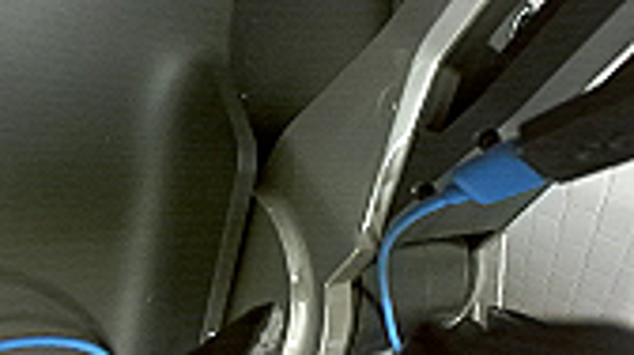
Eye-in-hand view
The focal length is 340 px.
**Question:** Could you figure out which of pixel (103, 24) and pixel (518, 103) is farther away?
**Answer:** Pixel (103, 24)

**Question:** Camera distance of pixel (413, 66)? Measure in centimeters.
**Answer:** About 14.2 centimeters

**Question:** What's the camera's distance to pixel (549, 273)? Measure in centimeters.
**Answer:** About 116.7 centimeters

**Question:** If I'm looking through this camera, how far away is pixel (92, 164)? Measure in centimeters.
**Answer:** About 15.7 centimeters

